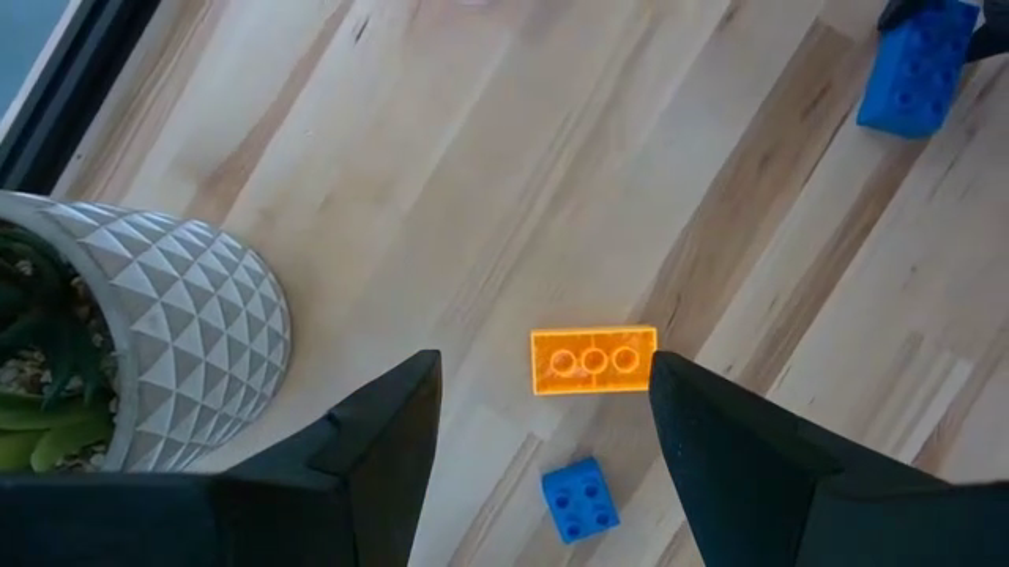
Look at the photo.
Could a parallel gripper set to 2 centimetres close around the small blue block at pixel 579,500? no
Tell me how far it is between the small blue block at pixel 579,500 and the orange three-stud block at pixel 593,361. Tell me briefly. It's about 7.3 centimetres.
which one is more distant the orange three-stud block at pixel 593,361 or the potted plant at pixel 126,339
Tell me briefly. It would be the orange three-stud block.
